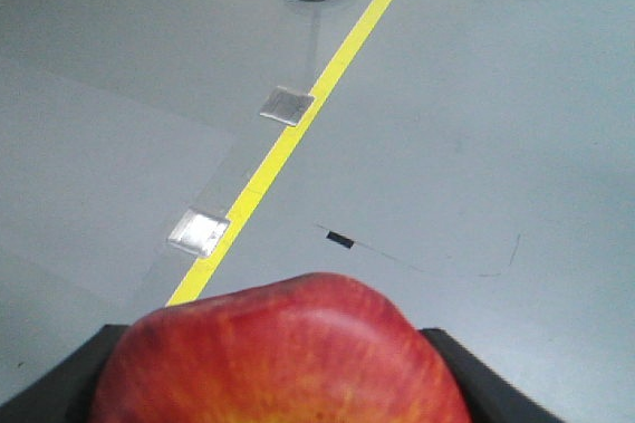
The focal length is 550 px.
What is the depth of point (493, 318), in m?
1.128
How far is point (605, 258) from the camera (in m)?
1.167
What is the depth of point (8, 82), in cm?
172.4
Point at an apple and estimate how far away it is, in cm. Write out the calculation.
Location: (291, 396)
Edges: (95, 393), (460, 393)
Apparent span = 460 - 95 = 365 px
Physical span ≈ 6.2 cm
Depth = focal length × physical span / apparent span = 550 × 6.2 / 365 = 9.3 cm
